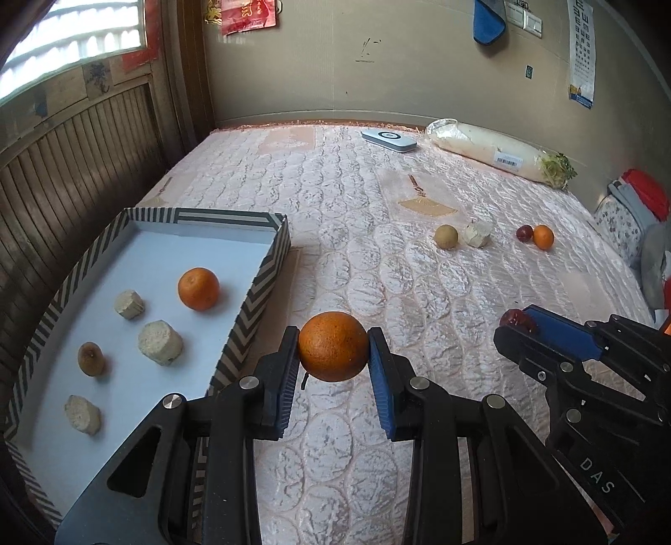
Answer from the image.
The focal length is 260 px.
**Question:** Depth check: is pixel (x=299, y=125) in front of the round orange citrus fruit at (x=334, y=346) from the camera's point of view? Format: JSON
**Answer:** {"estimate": false}

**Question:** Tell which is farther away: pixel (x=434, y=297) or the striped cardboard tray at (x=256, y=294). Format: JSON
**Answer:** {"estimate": "pixel (x=434, y=297)"}

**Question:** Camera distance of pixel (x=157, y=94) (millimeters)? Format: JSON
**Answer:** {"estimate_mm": 401}

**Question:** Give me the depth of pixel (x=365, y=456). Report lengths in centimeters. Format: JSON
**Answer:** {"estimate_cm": 12.3}

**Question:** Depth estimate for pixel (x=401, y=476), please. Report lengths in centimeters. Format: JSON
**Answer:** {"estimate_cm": 11.3}

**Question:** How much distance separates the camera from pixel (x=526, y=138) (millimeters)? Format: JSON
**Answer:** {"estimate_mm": 640}

